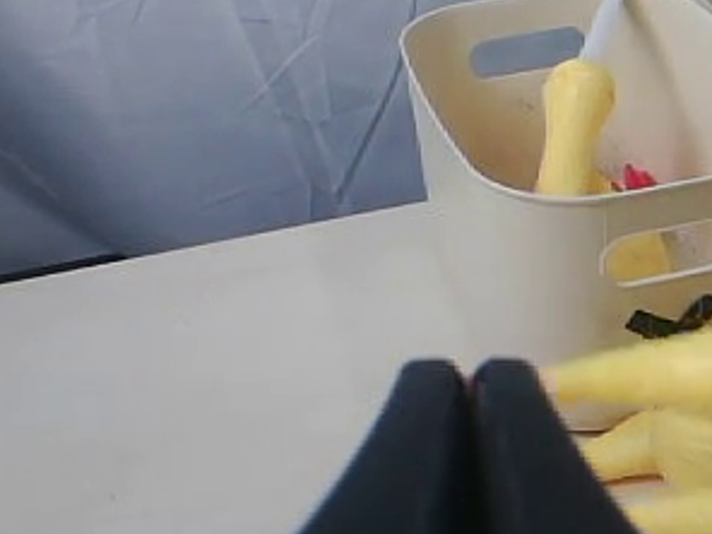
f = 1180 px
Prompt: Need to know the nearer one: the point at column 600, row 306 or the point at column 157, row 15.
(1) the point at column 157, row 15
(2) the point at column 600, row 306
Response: 2

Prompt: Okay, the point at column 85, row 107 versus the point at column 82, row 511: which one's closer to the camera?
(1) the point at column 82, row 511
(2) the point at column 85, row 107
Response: 1

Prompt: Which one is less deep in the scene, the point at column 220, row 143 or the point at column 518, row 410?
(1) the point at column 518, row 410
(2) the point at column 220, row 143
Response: 1

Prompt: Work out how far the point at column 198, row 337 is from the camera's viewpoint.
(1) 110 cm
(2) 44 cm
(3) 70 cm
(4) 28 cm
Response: 3

